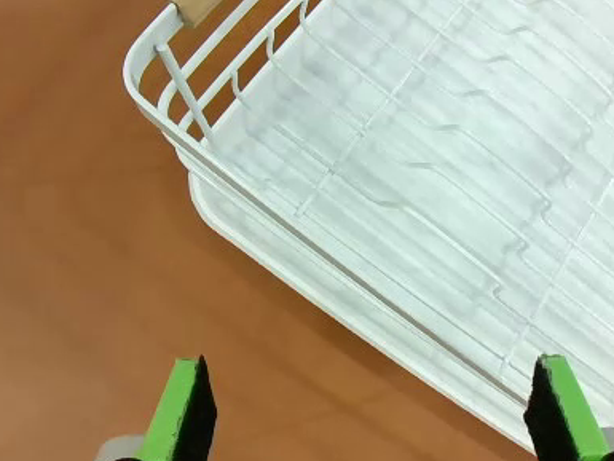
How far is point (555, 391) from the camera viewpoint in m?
0.12

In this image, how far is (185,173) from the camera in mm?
307

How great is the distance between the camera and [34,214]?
0.30 meters

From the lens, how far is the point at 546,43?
317 millimetres

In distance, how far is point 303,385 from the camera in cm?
29.8

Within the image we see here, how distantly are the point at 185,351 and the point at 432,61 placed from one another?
0.21 m

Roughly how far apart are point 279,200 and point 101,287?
10.8 cm

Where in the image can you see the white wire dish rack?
(515,181)

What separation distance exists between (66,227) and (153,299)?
64mm

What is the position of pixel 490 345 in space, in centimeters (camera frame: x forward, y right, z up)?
(30.0, 9.9, -6.3)

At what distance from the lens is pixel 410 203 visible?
11.91 inches

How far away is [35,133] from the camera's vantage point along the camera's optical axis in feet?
1.00

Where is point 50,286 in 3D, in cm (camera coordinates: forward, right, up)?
(29.7, -14.2, -3.0)

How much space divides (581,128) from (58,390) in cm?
33.6

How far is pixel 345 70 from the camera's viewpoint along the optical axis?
0.31 m
